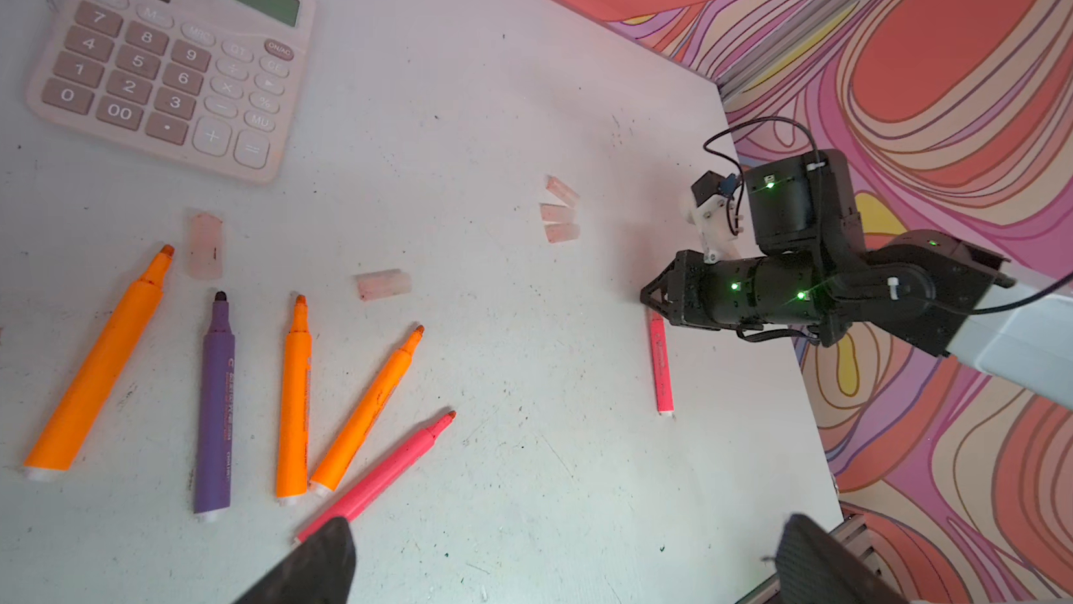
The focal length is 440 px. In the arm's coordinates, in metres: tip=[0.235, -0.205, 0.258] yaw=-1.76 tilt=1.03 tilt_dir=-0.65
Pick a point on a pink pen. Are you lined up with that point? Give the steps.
Pink pen: at (361, 495)
Spot straight below the gripper: (327, 518)
Gap right in the picture ≈ 0.015 m
Gap up in the picture ≈ 0.012 m
Picture right, in the arm's axes = (cos(yaw), sin(yaw)) = (cos(-1.76), sin(-1.76)) = (-0.188, -0.982)
Picture up, in the arm's axes = (-sin(yaw), cos(yaw)) = (0.982, -0.188)
Move = gap right × picture right + gap up × picture up = 0.015 × (-0.188, -0.982) + 0.012 × (0.982, -0.188) = (0.009, -0.017) m
Goal = tip + move = (0.235, -0.205) + (0.009, -0.017) = (0.244, -0.222) m
Distance to move = √(0.009² + (-0.017)²) = 0.019 m
Lined up (within 0.02 m)? 0.019 < 0.02, so yes
